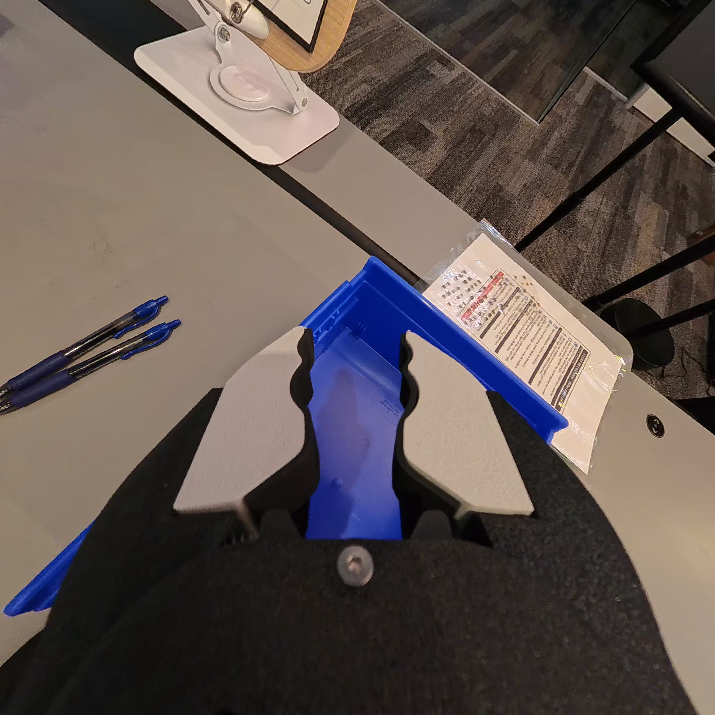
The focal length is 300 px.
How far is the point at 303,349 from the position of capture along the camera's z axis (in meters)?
0.112

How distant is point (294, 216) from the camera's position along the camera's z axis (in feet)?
1.188

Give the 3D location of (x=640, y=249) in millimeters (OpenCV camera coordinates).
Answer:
(1775, -678, 1880)

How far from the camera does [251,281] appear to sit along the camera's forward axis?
0.319m

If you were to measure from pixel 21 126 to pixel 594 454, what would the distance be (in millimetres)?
728

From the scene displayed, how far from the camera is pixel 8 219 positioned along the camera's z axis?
272 mm

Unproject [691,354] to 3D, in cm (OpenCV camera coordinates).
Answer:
(185.9, -1.8, 167.0)

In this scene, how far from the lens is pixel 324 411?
29.5cm

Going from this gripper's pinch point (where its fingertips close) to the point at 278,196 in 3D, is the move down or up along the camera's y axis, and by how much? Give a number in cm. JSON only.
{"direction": "up", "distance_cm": 18.7}

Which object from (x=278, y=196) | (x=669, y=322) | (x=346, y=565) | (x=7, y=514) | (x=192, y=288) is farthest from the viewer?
(x=669, y=322)

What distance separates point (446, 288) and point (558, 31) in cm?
406.8

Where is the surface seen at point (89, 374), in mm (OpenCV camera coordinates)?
(-225, 14, 251)

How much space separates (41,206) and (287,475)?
396 mm

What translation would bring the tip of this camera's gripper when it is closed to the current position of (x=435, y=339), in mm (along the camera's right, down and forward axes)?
(70, -6, 123)

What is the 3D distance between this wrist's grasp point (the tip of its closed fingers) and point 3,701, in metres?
0.289

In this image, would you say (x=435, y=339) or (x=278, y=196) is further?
(x=278, y=196)

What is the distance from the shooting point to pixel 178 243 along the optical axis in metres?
0.310

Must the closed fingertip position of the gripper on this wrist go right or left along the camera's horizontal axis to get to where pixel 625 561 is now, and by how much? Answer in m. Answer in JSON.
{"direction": "right", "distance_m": 0.048}

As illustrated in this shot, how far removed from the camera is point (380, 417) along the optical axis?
1.011 ft

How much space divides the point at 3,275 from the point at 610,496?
2.209 feet

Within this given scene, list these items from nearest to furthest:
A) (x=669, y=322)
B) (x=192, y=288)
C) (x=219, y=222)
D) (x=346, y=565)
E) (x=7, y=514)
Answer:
(x=346, y=565)
(x=7, y=514)
(x=192, y=288)
(x=219, y=222)
(x=669, y=322)

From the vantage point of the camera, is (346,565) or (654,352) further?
(654,352)

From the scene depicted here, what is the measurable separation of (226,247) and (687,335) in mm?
2469

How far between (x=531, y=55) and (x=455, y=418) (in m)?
3.633

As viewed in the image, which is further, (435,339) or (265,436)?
(435,339)

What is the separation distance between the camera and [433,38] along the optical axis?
206.5cm

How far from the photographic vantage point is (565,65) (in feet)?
8.266
